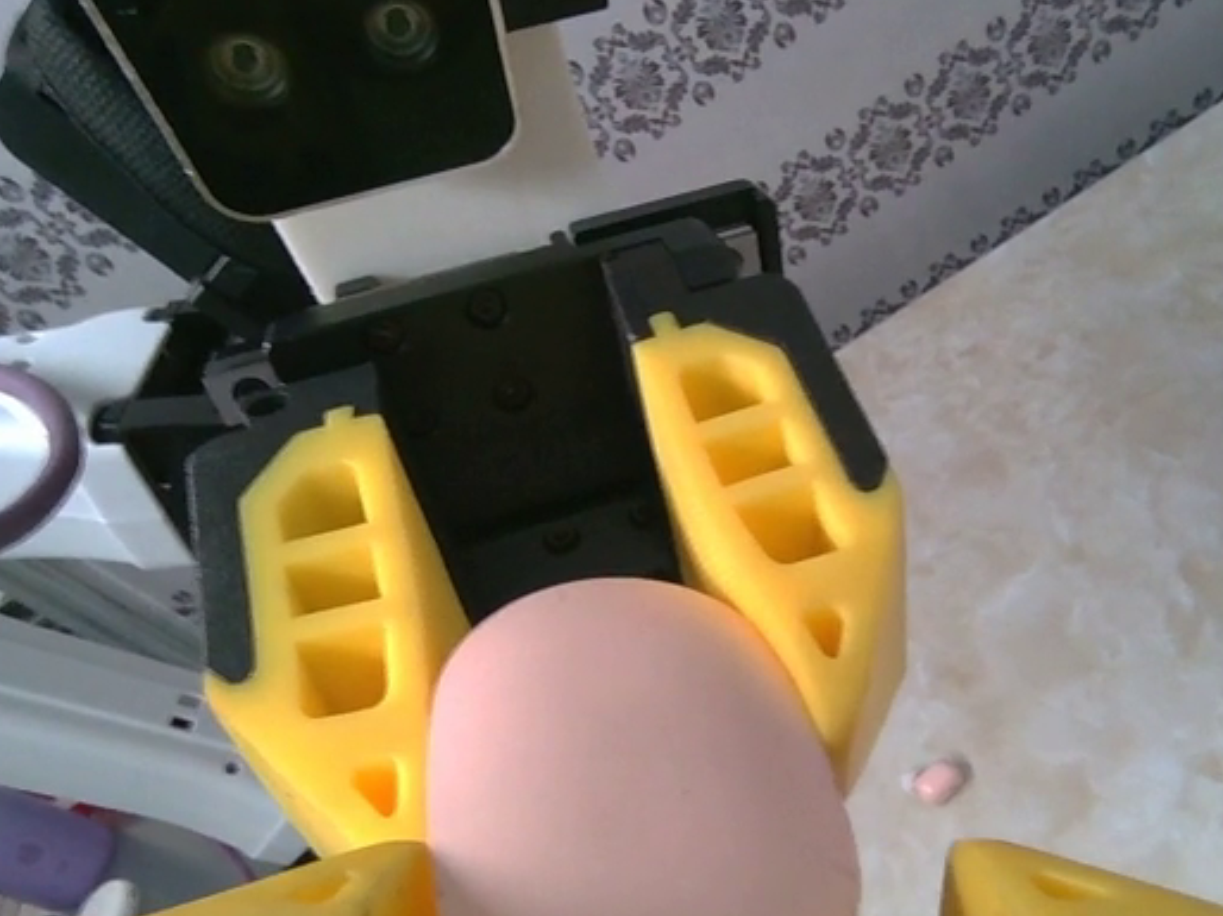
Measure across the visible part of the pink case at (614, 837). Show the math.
Actual span ≈ 4.0 cm
Endpoints: (429, 837), (853, 837)
Apparent span = 853 − 429 = 424 px
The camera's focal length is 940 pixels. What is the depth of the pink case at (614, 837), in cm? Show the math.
Distance from the camera = focal length × actual span / apparent span = 940 × 4.0 / 424 = 8.9 cm
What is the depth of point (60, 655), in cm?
35.5
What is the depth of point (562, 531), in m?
0.161
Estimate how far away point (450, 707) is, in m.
0.098
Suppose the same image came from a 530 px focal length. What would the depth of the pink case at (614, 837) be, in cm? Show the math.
Distance from the camera = focal length × actual span / apparent span = 530 × 4.0 / 424 = 5.0 cm
